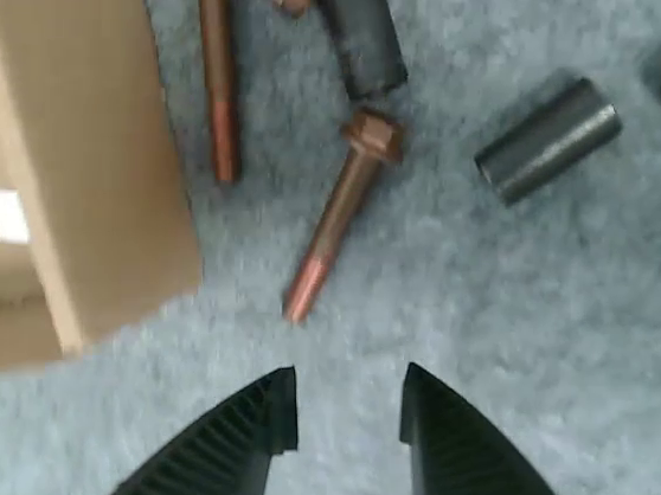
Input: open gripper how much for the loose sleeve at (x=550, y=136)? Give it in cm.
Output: 1.8 centimetres
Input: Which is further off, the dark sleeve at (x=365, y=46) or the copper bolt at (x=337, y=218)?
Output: the copper bolt
